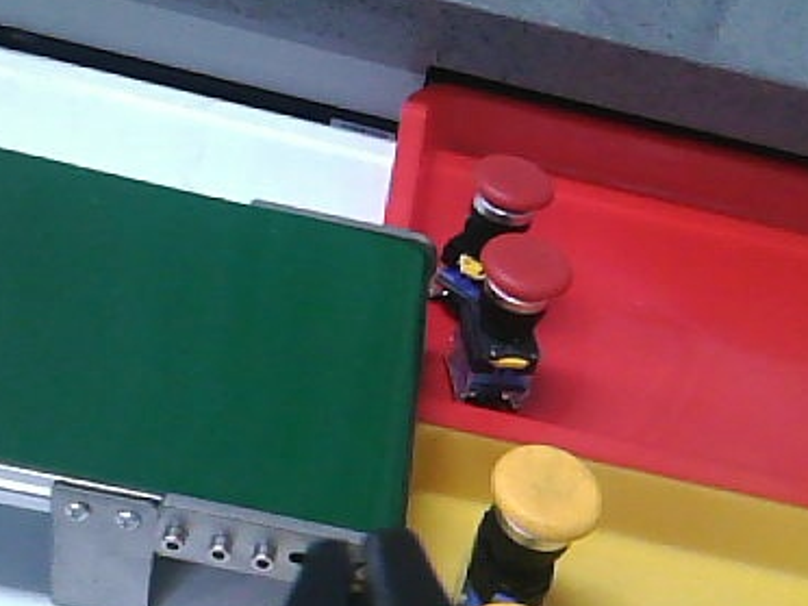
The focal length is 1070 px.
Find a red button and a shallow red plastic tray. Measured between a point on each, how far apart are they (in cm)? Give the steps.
Red button: pixel (513, 181), depth ≈ 47.2 cm
Shallow red plastic tray: pixel (780, 331), depth ≈ 55.6 cm
Difference in the image plane ≈ 16.4 cm
Depth difference = 55.6 − 47.2 = 8.4 cm
Total distance = √(difference in the image plane² + depth difference²) = √(16.4² + 8.4²) = 18.4 cm
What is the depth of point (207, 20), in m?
0.580
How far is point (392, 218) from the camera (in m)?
0.511
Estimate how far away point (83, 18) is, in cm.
59.0
